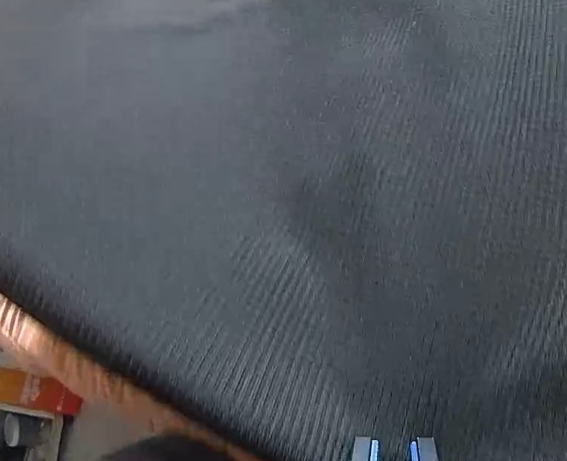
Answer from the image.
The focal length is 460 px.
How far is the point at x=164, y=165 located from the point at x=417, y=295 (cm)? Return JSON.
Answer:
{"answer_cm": 11.0}
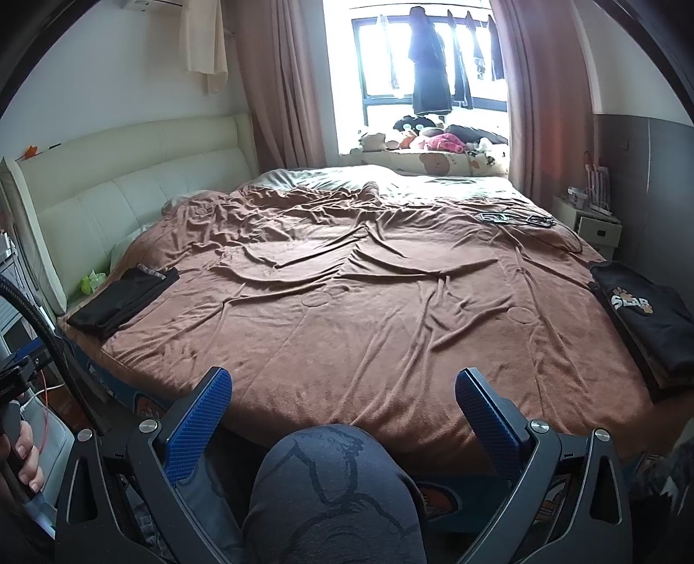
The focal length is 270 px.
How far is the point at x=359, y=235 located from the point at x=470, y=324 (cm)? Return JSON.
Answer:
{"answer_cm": 36.9}
